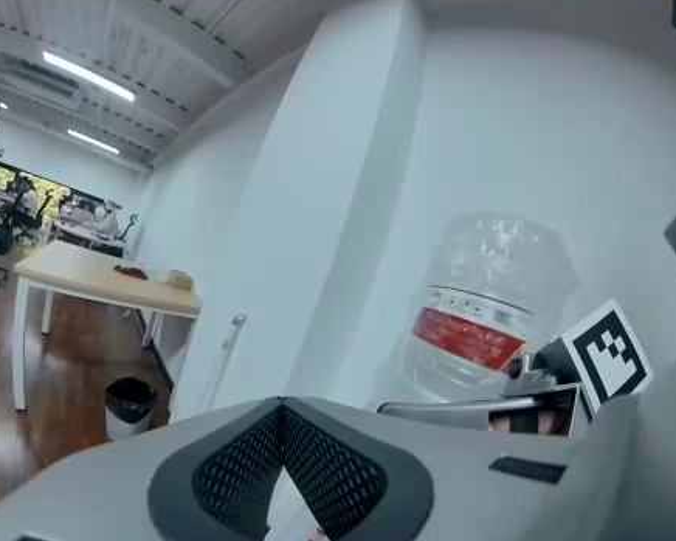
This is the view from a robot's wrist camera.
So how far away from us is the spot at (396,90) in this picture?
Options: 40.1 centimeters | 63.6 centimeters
63.6 centimeters
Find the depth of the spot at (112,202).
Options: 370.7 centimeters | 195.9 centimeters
195.9 centimeters
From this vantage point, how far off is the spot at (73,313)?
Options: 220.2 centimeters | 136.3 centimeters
136.3 centimeters
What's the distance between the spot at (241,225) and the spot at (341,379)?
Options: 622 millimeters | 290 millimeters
622 millimeters
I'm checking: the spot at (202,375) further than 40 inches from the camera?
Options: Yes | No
No
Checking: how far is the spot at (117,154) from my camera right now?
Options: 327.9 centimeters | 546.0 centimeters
327.9 centimeters
